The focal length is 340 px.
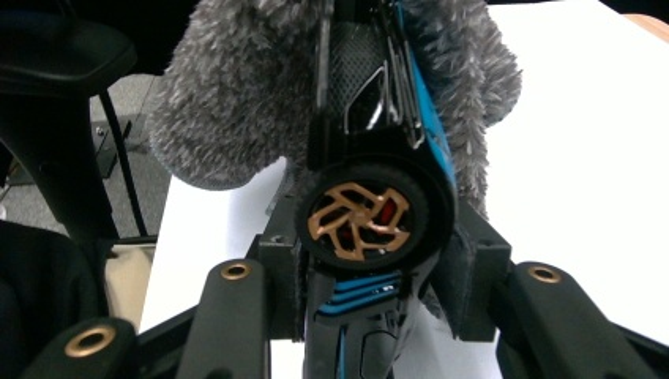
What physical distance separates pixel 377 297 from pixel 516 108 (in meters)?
0.277

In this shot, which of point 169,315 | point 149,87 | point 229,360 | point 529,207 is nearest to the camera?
point 229,360

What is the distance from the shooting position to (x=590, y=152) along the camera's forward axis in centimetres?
25.8

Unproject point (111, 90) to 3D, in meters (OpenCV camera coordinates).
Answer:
(-0.926, -0.409, 1.415)

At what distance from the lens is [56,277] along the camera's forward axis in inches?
10.06

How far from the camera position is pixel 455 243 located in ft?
0.262

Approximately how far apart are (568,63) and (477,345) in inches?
12.67

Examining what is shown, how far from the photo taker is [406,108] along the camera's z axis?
0.227 ft

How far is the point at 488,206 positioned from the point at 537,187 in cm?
4.3

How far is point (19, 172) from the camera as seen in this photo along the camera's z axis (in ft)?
3.512

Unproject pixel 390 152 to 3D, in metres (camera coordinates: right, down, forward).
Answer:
(0.012, -0.007, 0.070)

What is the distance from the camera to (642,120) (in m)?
0.285

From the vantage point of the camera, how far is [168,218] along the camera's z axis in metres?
0.211

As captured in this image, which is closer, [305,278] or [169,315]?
[305,278]

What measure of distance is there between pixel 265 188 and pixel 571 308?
193mm

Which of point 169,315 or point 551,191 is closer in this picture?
point 169,315

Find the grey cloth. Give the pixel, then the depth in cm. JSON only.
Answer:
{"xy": [237, 95], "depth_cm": 9.7}

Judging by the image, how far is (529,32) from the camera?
394mm
